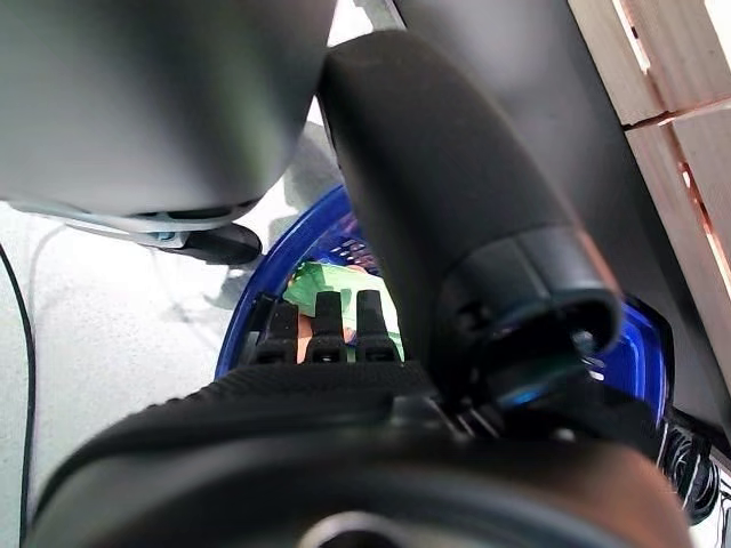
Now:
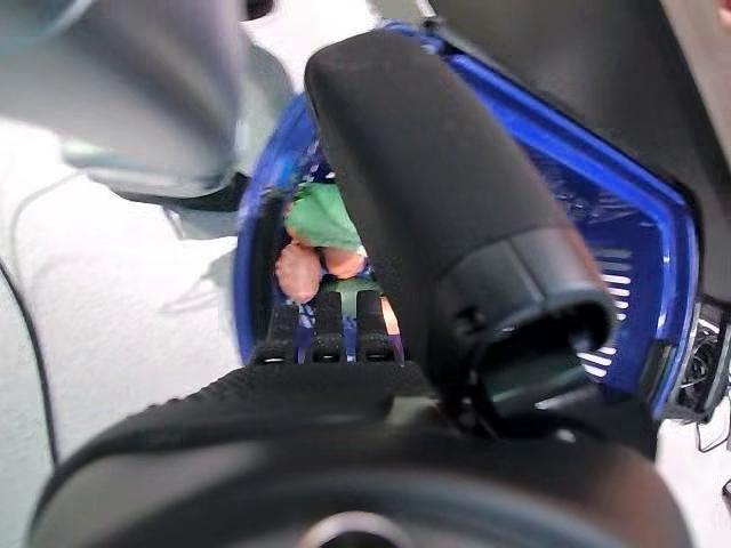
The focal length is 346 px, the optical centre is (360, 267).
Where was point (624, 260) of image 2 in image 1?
[597, 368]
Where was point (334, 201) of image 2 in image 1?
[324, 277]
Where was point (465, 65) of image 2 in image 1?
hidden
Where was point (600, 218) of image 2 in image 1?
hidden
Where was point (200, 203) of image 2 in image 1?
[207, 256]
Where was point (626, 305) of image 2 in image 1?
hidden
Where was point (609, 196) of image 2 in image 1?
hidden
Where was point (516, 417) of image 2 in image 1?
on the gripper
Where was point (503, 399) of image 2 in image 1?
on the gripper
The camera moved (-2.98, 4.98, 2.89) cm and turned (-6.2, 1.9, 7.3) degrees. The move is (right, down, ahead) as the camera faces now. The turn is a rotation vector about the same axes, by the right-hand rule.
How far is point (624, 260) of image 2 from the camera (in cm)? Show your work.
In image 1: (597, 368)
Lens distortion: small
With the camera's turn undone = (597, 368) rotated by (6.2, -1.9, -7.3) degrees = (584, 298)
Disparity in x = 584 − 624 = -40 px
Pixels from centre = 584 − 360 = 224 px
Depth = (focal length × move right − pixels from centre × move ahead) ÷ disparity = (346 × (-2.98) − 224 × 2.89) ÷ (-40) = (-1031.08 − 647.36) ÷ (-40) = -1678.44 ÷ (-40) = 42.0 cm
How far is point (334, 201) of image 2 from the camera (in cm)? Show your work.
In image 1: (324, 277)
Lens distortion: small
With the camera's turn undone = (324, 277) rotated by (6.2, -1.9, -7.3) degrees = (311, 245)
Disparity in y = 245 − 201 = 44 px
Pixels from centre = 245 − 267 = -22 px
Depth = (focal length × move down − pixels from centre × move ahead) ÷ disparity = (346 × 4.98 − (-22) × 2.89) ÷ 44 = (1723.08 − (-63.58)) ÷ 44 = 1786.66 ÷ 44 = 40.6 cm
